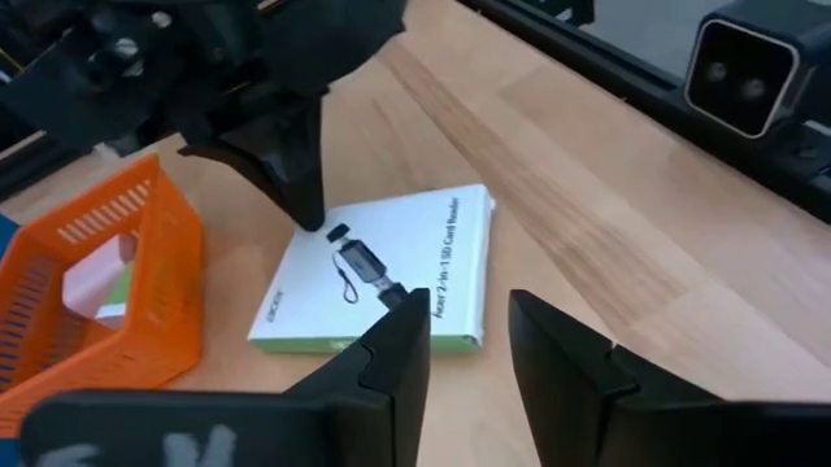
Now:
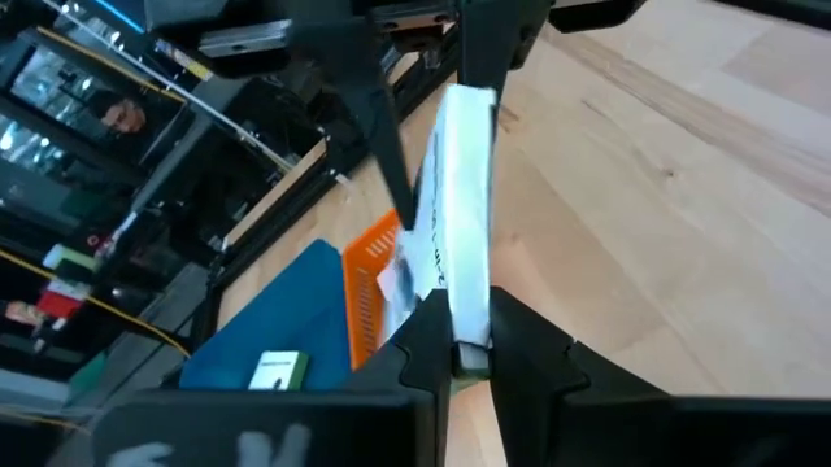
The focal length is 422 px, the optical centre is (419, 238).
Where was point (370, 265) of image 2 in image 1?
[61, 252]
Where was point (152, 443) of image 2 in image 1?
on the gripper
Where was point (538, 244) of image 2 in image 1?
[277, 252]
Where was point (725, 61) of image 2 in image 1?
[503, 87]
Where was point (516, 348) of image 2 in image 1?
on the gripper
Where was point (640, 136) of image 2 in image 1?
[413, 146]
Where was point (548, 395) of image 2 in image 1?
on the gripper
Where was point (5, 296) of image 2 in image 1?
out of view
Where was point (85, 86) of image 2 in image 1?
out of view
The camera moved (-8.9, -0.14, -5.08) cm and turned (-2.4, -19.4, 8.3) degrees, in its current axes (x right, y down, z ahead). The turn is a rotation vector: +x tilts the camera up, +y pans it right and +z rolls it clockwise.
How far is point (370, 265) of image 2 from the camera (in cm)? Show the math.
In image 1: (61, 252)
Lens distortion: small
With the camera's turn undone = (61, 252) rotated by (2.4, 19.4, -8.3) degrees = (261, 266)
Disparity in x = 261 - 370 = -109 px
Pixels from centre = 261 - 419 = -158 px
Depth = (focal length * move right - pixels from centre * move ahead) / disparity = (422 * (-8.9) - (-158) * (-5.08)) / (-109) = (-3755.8 - 802.64) / (-109) = -4558.44 / (-109) = 41.8 cm
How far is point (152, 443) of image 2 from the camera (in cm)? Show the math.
In image 1: it moves with the camera, so can't triangulate
Depth ≈ 3.7 cm
